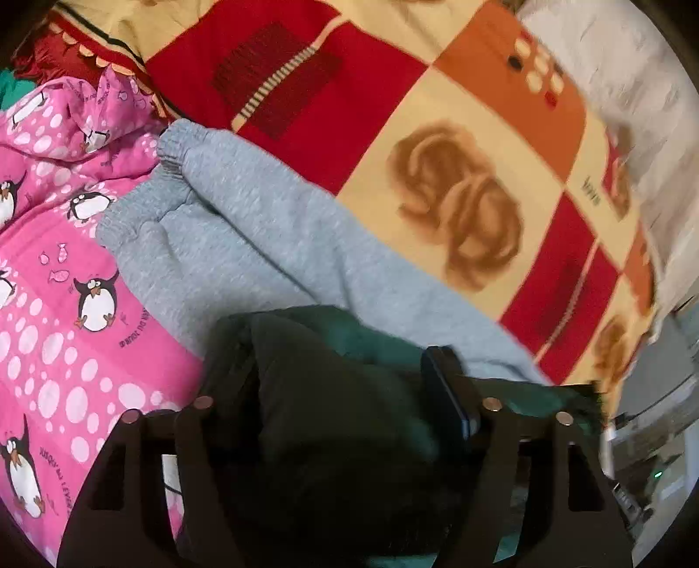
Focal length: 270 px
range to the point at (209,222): 0.200 m
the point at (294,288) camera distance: 0.223 m
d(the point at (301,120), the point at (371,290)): 0.194 m
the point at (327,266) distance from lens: 0.226 m
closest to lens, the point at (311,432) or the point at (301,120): the point at (311,432)
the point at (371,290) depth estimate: 0.239 m
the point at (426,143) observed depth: 0.269 m
